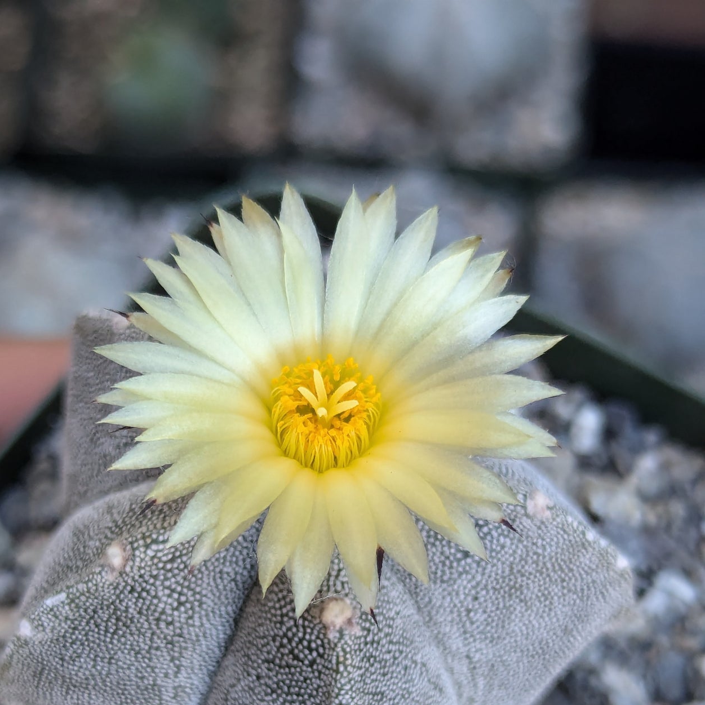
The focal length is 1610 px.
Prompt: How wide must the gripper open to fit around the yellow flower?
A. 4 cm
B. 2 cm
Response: A.

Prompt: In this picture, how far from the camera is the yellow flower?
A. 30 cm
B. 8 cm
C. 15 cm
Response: C.

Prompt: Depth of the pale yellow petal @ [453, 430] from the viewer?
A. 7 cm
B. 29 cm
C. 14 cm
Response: C.

